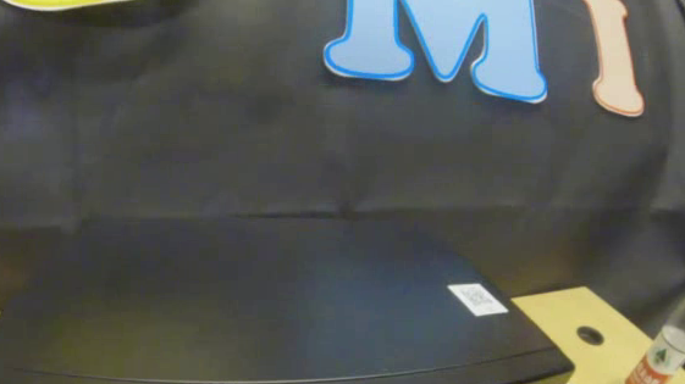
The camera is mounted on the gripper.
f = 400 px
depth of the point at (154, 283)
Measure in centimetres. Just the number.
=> 21.7
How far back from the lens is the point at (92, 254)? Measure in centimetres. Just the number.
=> 24.5
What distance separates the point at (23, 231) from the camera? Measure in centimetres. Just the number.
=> 35.1
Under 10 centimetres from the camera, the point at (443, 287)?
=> nope
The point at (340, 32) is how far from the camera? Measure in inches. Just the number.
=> 16.6
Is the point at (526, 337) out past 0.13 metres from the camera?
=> yep
